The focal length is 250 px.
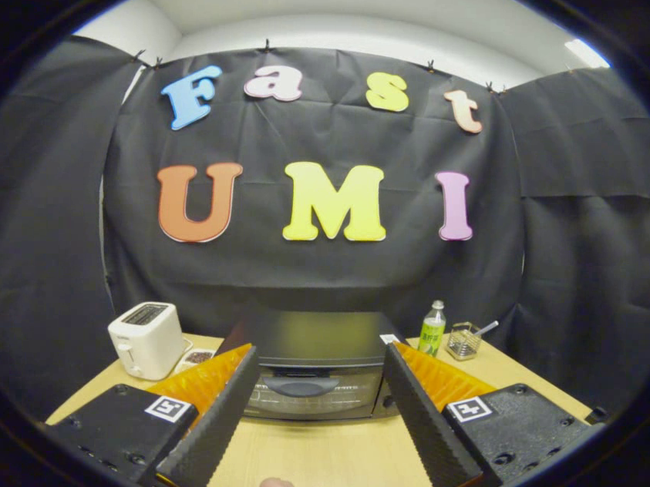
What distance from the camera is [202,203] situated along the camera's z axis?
31.15 inches

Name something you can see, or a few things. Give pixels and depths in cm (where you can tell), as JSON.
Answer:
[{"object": "small wire basket", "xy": [463, 341]}, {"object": "green-labelled bottle", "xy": [432, 329], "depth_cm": 55.5}, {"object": "wooden table", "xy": [318, 455]}, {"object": "curved handle", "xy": [302, 387], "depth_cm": 29.9}, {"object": "white toaster", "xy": [146, 338], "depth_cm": 40.9}]

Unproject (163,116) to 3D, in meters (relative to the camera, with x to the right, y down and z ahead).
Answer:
(-0.686, -0.636, 0.779)

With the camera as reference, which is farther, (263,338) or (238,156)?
(238,156)

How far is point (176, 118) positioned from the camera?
0.794m

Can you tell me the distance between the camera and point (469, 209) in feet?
2.902

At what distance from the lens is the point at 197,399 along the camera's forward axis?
0.074m

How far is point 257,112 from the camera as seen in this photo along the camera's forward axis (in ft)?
2.737

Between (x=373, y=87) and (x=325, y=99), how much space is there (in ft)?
0.809

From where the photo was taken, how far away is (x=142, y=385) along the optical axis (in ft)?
1.240

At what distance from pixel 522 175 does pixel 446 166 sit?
45.6 cm

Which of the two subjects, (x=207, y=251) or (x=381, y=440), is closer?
(x=381, y=440)

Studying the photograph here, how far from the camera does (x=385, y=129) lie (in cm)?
89.4

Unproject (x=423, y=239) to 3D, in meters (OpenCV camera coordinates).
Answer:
(0.352, -0.021, 0.856)

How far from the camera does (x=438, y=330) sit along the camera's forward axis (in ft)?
1.813

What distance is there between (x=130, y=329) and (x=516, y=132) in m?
1.724

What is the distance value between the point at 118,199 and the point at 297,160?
728 millimetres

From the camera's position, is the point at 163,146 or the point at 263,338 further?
the point at 163,146
